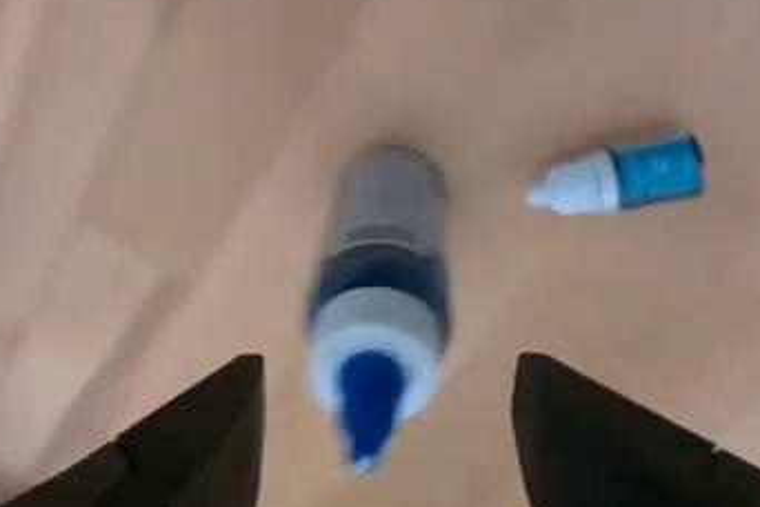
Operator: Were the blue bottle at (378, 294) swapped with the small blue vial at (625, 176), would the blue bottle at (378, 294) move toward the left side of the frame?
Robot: no
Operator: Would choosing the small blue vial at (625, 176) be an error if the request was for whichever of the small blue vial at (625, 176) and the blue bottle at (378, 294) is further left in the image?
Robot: yes
